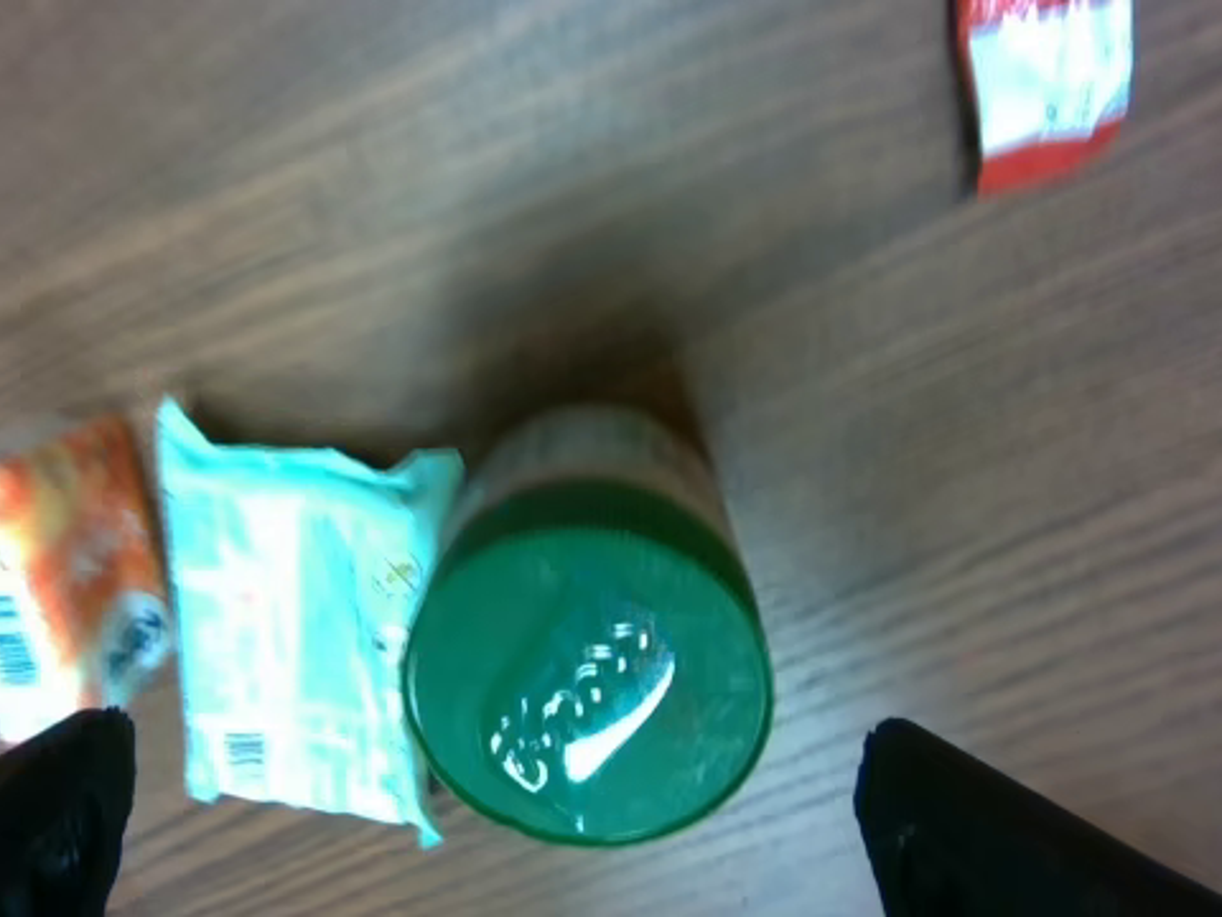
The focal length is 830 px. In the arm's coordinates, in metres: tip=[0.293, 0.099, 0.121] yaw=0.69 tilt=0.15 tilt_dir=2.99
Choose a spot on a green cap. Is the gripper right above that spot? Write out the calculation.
Green cap: pixel (586, 666)
Going straight down, the gripper lands at: (529, 578)
Offset right in the picture ~ 0.010 m
Offset up in the picture ~ -0.015 m
Picture right, in the arm's axes = (cos(yaw), sin(yaw)) = (cos(0.69), sin(0.69)) = (0.771, 0.637)
Picture up, in the arm's axes = (-sin(yaw), cos(yaw)) = (-0.637, 0.771)
Move = offset right * picture right + offset up * picture up = 0.010 * (0.771, 0.637) + (-0.015) * (-0.637, 0.771) = (0.017, -0.005) m
Target = tip + move = (0.293, 0.099) + (0.017, -0.005) = (0.310, 0.094) m
Distance to move = sqrt(0.017**2 + (-0.005)**2) = 0.018 m
Lined up (within 0.02 m)? 0.018 < 0.02, so yes
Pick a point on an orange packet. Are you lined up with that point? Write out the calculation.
Orange packet: pixel (31, 520)
Going straight down, the gripper lands at: (529, 578)
Offset right in the picture ~ -0.120 m
Offset up in the picture ~ -0.013 m (measured in the arm's xy plane; from this camera angle, the point appears above the landing spot)
Picture right, in the arm's axes = (cos(yaw), sin(yaw)) = (cos(0.69), sin(0.69)) = (0.771, 0.637)
Picture up, in the arm's axes = (-sin(yaw), cos(yaw)) = (-0.637, 0.771)
Move = offset right * picture right + offset up * picture up = -0.120 * (0.771, 0.637) + (-0.013) * (-0.637, 0.771) = (-0.084, -0.086) m
Target = tip + move = (0.293, 0.099) + (-0.084, -0.086) = (0.209, 0.013) m
Distance to move = sqrt((-0.084)**2 + (-0.086)**2) = 0.120 m
Lined up (within 0.02 m)? 0.120 >= 0.02, so no
